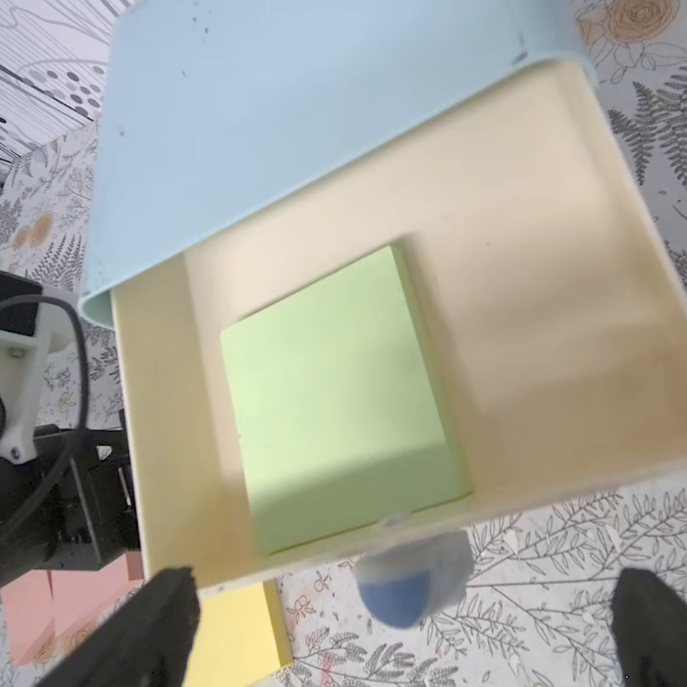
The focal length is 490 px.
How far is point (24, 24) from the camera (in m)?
0.466
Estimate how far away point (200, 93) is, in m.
0.163
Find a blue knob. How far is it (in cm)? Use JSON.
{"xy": [397, 592], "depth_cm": 12.1}
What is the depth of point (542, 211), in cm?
15.0
